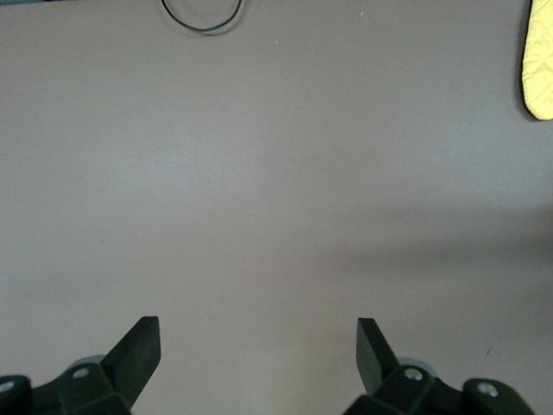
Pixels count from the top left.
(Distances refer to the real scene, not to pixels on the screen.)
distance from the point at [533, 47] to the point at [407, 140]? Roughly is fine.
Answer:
Just about 0.25 meters.
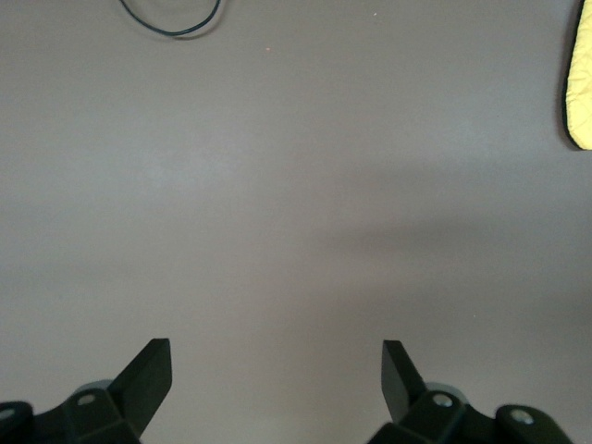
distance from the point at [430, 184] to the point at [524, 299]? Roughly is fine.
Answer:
Just about 0.24 meters.
